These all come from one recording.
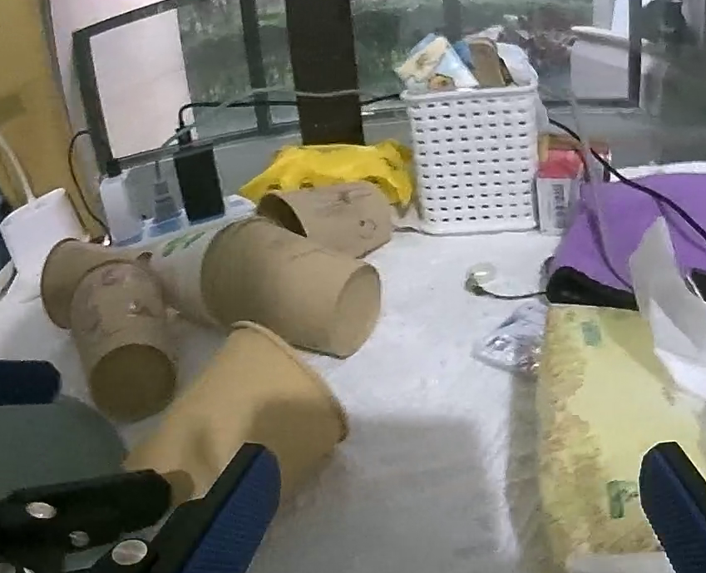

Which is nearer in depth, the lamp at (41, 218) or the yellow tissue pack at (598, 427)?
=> yellow tissue pack
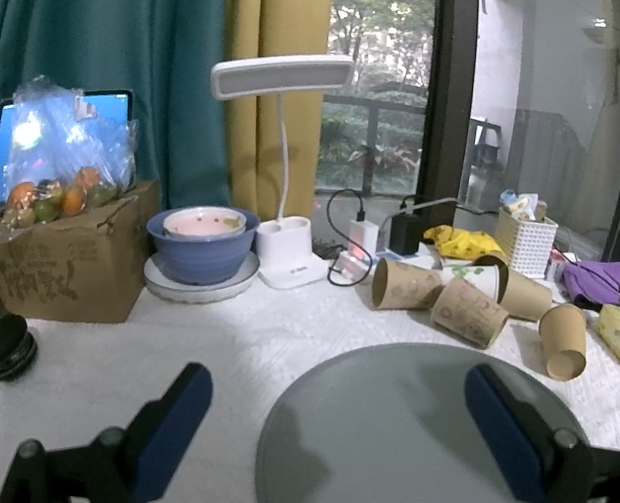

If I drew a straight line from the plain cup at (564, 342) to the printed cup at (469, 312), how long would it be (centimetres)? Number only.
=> 13
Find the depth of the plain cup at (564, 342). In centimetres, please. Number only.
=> 29
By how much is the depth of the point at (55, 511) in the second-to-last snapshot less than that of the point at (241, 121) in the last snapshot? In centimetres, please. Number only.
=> 37
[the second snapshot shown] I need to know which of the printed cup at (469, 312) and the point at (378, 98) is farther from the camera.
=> point at (378, 98)
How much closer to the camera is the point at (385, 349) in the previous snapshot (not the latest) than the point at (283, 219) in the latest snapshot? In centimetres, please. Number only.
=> 24
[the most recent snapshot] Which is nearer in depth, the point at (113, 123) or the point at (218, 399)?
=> point at (218, 399)
